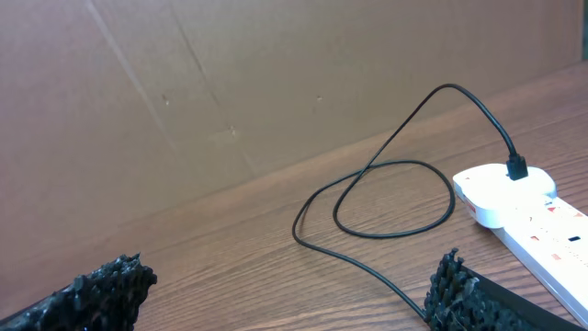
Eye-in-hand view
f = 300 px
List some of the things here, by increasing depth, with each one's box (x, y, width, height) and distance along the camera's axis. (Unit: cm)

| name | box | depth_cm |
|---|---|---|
| white power strip | [453, 164, 135, 163] | 24.7 |
| white plug adapter | [453, 164, 104, 65] | 27.7 |

